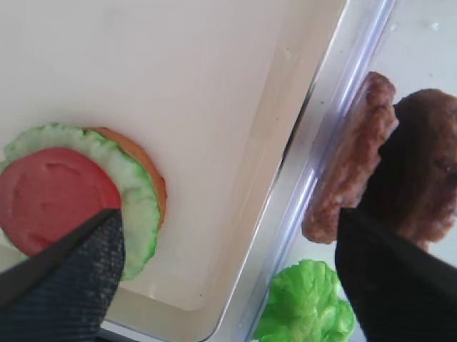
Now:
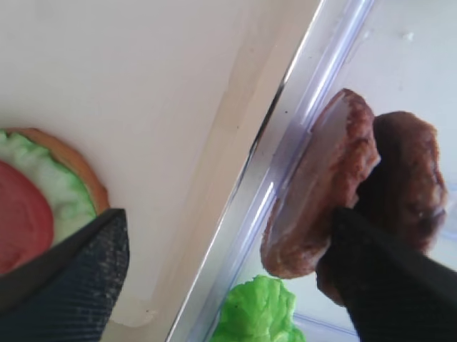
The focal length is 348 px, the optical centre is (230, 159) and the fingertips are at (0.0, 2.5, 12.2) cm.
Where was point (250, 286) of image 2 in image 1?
[297, 270]
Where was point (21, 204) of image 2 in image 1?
[96, 189]
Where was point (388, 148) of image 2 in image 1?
[417, 120]
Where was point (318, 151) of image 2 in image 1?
[347, 127]
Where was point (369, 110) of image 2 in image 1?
[390, 84]
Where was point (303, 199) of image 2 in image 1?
[332, 165]
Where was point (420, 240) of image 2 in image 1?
[450, 192]
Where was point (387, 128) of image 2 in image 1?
[415, 104]
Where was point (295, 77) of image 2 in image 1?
[329, 69]
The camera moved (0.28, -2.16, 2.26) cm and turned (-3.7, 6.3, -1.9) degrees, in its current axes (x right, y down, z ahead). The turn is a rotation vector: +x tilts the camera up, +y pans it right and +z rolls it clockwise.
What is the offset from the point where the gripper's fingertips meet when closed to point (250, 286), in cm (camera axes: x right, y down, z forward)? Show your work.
Same point in image 1: (297, 270)
Lens distortion: small
Corrected for the turn = (297, 270) rotated by (3.7, -6.3, 1.9) degrees = (254, 246)
Disparity in y = 246 − 286 = -40 px
Pixels from centre = 246 − 159 = 87 px
Depth = (focal length × move down − pixels from centre × move ahead) ÷ disparity = (348 × (-2.16) − 87 × 2.26) ÷ (-40) = (-751.68 − 196.62) ÷ (-40) = -948.3 ÷ (-40) = 23.7 cm
Right of the camera = (x − centre x) × depth ÷ focal length = (250 − 230) × 23.7 ÷ 348 = 1.4 cm
Down from the camera = (y − centre y) × depth ÷ focal length = (286 − 159) × 23.7 ÷ 348 = 8.6 cm
From the fingertips = (right, down, depth) − fingertips = (1.4, 8.6, 23.7) − (0.0, 2.5, 12.2) = (1.4, 6.1, 11.5) cm
If I closed now, would that point be between the fingertips? no
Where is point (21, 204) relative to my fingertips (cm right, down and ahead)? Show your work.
Same point in image 1: (96, 189)
Lens distortion: small
Corrected for the turn = (96, 189) rotated by (3.7, -6.3, 1.9) degrees = (50, 162)
Disparity in y = 162 − 204 = -42 px
Pixels from centre = 162 − 159 = 3 px
Depth = (focal length × move down − pixels from centre × move ahead) ÷ disparity = (348 × (-2.16) − 3 × 2.26) ÷ (-42) = (-751.68 − 6.78) ÷ (-42) = -758.46 ÷ (-42) = 18.1 cm
Right of the camera ≈ -10.7 cm
Down from the camera ≈ 2.3 cm
From the fingertips = (right, down, depth) − fingertips = (-10.7, 2.3, 18.1) − (0.0, 2.5, 12.2) = (-10.7, -0.2, 5.9) cm
If I closed now, would that point be between the fingertips? no
